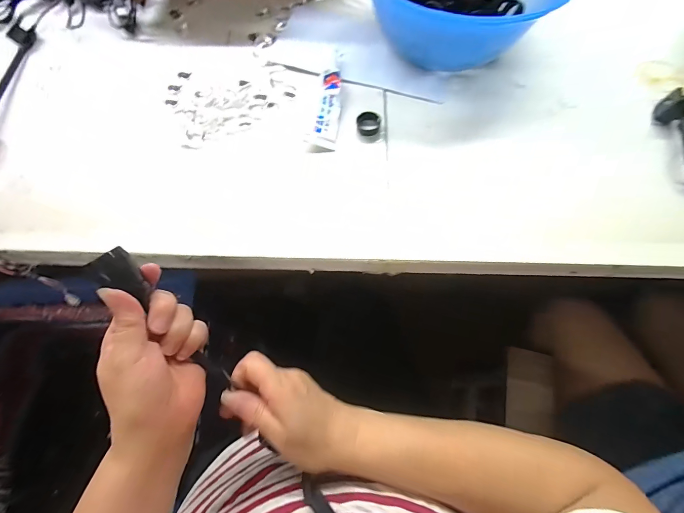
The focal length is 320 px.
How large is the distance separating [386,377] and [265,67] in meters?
0.675

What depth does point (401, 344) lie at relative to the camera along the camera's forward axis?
779 millimetres

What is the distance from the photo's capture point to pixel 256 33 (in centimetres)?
44.5

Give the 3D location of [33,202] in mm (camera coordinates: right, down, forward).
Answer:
(-334, -58, 338)

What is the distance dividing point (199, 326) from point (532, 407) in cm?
53.0

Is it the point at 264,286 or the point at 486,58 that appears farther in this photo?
the point at 264,286

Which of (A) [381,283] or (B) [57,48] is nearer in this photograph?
(B) [57,48]

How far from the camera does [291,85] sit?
1.306ft

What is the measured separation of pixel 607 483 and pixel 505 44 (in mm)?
446

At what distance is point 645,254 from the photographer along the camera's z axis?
0.345 metres

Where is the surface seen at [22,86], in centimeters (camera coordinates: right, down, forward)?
(-40.8, -21.6, 39.9)

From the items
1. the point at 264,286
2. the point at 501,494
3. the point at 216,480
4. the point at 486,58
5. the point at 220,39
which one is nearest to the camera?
the point at 501,494

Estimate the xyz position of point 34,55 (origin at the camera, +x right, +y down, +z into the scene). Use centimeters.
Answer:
(-41.9, -27.3, 42.6)

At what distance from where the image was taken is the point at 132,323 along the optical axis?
22.5 centimetres

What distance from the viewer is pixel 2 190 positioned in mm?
337

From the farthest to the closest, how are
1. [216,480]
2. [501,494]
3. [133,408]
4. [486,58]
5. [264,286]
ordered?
1. [264,286]
2. [486,58]
3. [216,480]
4. [501,494]
5. [133,408]

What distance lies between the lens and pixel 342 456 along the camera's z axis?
256 mm

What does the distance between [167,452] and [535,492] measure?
0.277m

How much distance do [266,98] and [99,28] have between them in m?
0.279

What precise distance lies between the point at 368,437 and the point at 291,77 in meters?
0.409

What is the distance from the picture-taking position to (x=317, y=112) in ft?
1.235

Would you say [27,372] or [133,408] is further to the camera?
[27,372]

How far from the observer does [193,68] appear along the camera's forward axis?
41.5cm
